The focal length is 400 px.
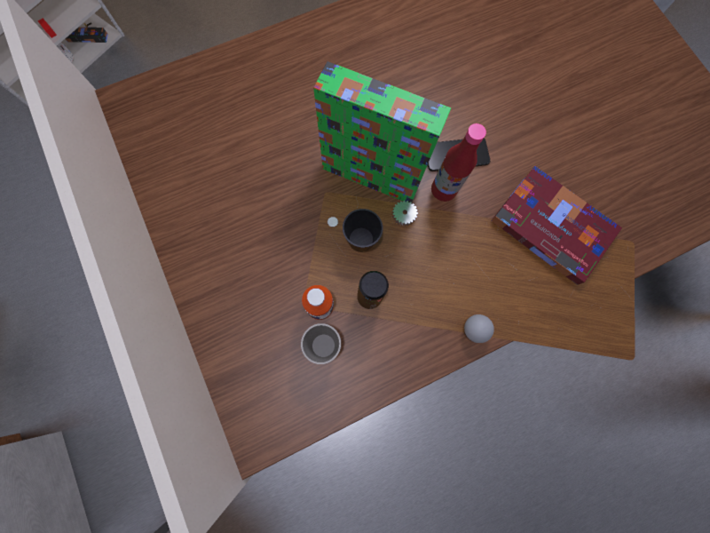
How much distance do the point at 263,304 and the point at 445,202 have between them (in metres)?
0.458

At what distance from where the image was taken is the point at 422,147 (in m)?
0.667

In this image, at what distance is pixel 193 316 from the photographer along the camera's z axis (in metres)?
0.820

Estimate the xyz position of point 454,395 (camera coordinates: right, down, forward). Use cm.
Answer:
(39.2, 50.7, 156.5)

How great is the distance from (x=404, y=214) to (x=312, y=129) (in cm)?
29.8

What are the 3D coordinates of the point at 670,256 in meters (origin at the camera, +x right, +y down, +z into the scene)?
(0.694, -0.022, 0.876)

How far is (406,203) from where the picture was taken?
870 millimetres

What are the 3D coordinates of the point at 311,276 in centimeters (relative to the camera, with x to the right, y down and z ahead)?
(-9.3, 2.2, 84.5)

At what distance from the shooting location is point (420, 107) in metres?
0.632

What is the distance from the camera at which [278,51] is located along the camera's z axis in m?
0.976

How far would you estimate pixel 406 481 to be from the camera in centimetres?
148.9

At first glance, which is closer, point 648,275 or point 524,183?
point 524,183

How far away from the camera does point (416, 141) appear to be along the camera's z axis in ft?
2.163

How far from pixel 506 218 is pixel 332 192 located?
0.383 m

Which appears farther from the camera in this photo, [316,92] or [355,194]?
[355,194]

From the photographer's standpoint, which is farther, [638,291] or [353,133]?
[638,291]

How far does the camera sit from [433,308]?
835mm

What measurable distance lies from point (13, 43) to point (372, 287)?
0.727 metres

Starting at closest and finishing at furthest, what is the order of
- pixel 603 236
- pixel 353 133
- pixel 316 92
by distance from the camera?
1. pixel 316 92
2. pixel 353 133
3. pixel 603 236

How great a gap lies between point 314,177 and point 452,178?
0.306 metres

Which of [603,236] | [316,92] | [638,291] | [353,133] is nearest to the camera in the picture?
[316,92]

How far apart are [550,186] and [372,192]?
15.45 inches

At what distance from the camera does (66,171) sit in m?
0.617
